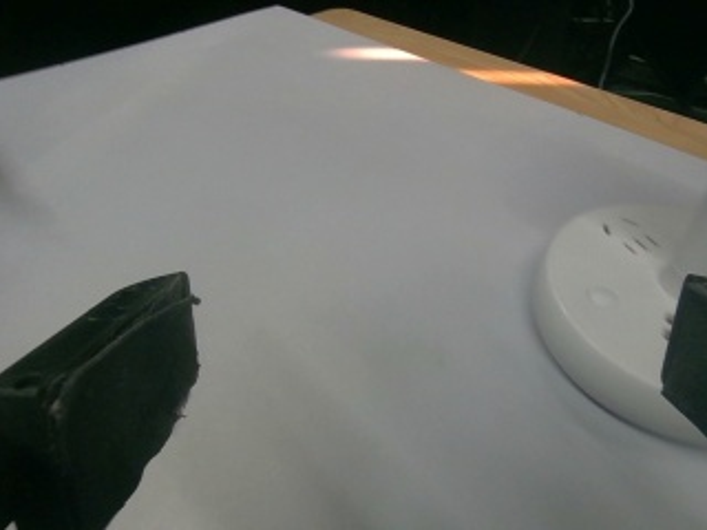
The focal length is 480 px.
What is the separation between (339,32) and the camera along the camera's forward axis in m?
0.490

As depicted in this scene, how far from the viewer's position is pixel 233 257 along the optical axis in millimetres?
260

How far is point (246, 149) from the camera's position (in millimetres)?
337

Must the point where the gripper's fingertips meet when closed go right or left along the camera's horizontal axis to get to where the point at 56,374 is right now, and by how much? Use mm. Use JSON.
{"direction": "left", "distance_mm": 50}

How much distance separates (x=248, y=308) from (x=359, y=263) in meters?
0.060

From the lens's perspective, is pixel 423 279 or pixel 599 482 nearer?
pixel 599 482

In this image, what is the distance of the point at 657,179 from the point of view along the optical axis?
0.290 m

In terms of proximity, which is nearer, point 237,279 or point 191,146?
point 237,279

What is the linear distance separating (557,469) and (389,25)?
51.4cm

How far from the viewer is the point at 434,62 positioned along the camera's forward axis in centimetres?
43.0

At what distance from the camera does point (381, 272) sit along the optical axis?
0.246 m

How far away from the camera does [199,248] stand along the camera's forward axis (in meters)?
0.266

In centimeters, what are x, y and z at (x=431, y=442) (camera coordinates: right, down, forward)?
(3.0, 6.7, 17.9)

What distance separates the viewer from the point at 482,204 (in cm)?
28.1

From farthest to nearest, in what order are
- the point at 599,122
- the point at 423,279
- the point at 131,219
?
the point at 599,122 > the point at 131,219 > the point at 423,279

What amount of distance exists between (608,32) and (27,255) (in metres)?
1.808

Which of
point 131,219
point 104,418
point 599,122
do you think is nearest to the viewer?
point 104,418

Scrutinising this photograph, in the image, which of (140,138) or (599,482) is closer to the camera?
(599,482)

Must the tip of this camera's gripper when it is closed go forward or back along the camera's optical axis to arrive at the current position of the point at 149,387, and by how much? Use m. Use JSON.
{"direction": "back", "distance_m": 0.039}

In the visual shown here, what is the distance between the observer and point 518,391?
0.630ft

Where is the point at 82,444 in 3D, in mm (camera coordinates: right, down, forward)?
(-33, 22, 60)

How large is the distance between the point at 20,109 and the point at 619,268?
17.40 inches

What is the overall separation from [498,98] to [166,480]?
34.4 centimetres

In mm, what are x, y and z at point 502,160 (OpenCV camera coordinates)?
(100, -70, 314)

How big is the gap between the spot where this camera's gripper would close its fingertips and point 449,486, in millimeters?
93

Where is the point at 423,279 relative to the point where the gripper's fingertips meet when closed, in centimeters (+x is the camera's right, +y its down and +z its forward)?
(2.0, 0.1, 12.9)

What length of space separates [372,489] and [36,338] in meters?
0.168
